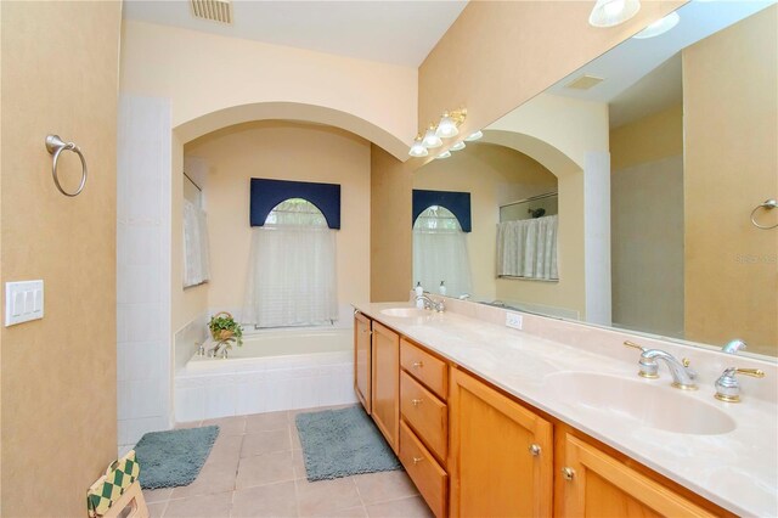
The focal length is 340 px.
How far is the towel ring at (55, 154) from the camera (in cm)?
95.4
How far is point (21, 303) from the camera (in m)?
0.84
